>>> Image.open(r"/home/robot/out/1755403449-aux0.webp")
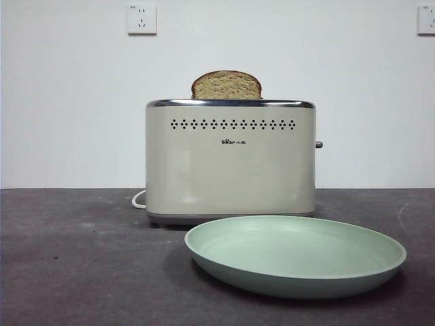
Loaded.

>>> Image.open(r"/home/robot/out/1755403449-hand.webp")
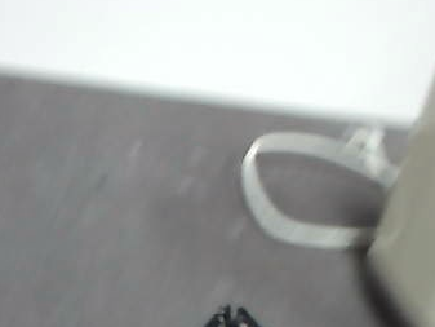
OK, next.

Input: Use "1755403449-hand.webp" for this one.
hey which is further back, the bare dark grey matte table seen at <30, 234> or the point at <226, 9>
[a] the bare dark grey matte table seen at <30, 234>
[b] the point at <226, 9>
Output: b
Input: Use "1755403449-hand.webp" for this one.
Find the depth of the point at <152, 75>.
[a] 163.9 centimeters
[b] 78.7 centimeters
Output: b
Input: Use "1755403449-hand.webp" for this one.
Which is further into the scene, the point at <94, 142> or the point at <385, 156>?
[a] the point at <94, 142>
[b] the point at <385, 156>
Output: b
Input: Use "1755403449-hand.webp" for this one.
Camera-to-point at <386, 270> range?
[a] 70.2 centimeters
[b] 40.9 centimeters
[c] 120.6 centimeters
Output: b
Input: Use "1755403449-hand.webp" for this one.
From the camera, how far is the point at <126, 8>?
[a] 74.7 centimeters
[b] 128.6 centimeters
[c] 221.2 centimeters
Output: a
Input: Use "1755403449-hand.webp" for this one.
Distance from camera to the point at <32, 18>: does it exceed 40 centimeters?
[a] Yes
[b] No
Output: a
